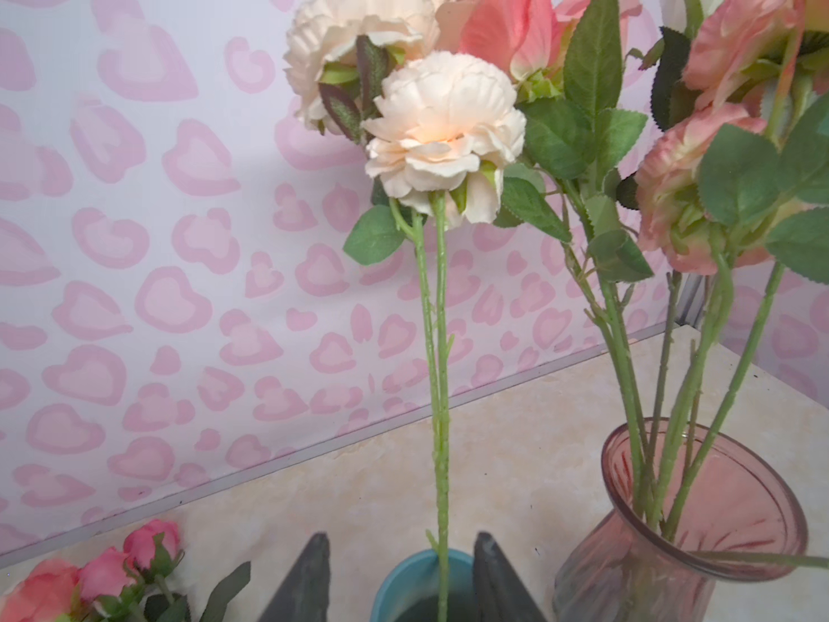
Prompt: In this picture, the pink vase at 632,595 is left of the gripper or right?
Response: I'm going with right.

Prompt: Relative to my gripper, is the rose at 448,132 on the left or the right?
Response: The rose at 448,132? right.

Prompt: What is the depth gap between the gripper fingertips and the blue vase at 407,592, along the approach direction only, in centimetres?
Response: 6.2 centimetres forward.

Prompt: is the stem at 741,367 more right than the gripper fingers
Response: Yes

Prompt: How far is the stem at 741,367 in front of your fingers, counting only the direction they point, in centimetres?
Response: 12.8 centimetres from the fingertips.

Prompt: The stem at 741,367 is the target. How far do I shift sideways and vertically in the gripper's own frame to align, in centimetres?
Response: Aligning the claw with the stem at 741,367 in the gripper's own frame takes 20.5 centimetres right and 2.7 centimetres down.

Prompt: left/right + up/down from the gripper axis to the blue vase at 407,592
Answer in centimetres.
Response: The in-plane displacement from the gripper axis to the blue vase at 407,592 amounts to 0.6 centimetres right and 11.6 centimetres down.

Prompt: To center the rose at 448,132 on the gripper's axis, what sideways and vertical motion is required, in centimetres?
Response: The in-plane displacement from the gripper axis to the rose at 448,132 amounts to 2.3 centimetres right and 8.8 centimetres up.

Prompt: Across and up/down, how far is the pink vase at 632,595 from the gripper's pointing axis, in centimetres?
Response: It's 16.3 centimetres right and 17.7 centimetres down in the gripper's frame.

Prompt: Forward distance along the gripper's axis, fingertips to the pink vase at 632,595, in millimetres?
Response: 95 millimetres from the fingertips.

